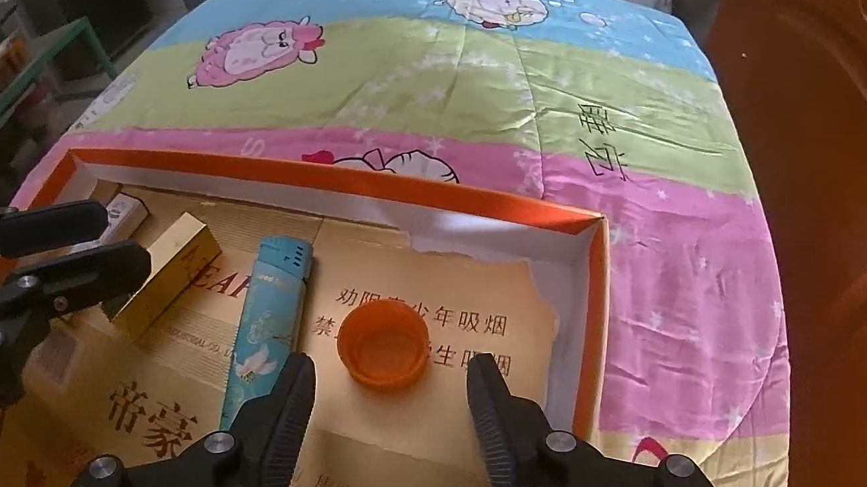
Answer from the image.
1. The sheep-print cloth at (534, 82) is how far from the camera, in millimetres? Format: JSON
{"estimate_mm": 225}
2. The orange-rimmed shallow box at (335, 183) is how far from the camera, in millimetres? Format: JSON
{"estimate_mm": 159}
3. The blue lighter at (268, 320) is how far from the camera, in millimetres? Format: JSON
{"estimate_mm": 141}
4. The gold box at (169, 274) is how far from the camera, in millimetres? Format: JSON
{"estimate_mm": 157}
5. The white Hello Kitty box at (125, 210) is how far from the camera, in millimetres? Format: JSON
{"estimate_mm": 186}
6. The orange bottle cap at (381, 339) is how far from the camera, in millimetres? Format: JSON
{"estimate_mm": 143}
